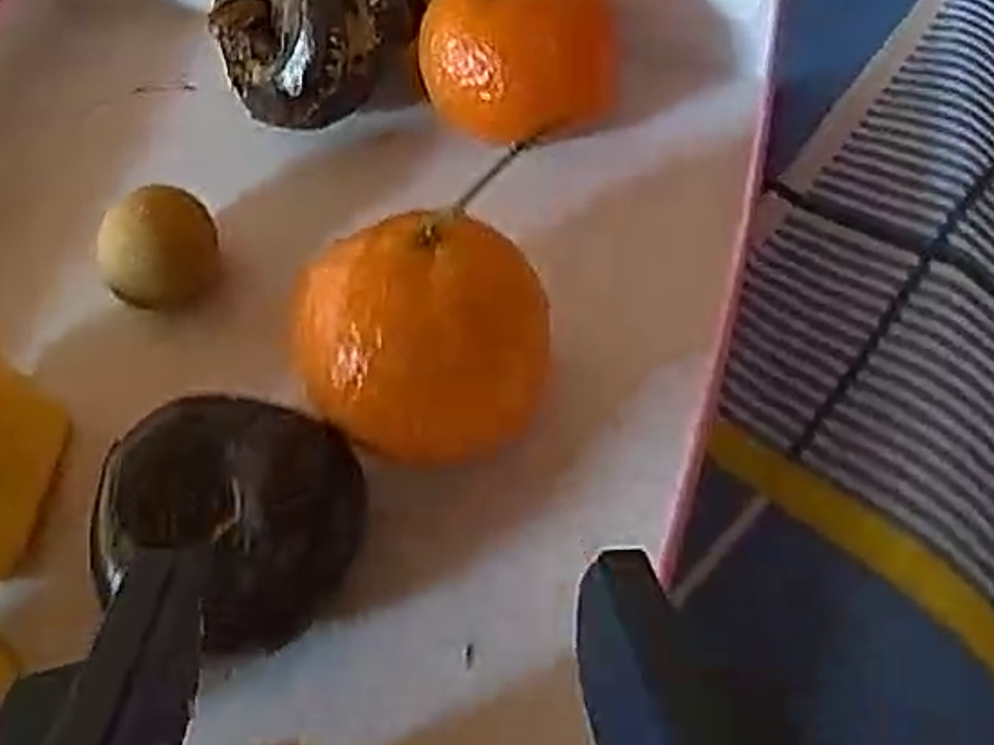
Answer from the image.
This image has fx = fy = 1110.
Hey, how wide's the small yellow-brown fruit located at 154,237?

About 2.4cm.

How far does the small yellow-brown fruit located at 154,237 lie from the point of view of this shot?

About 20.9cm.

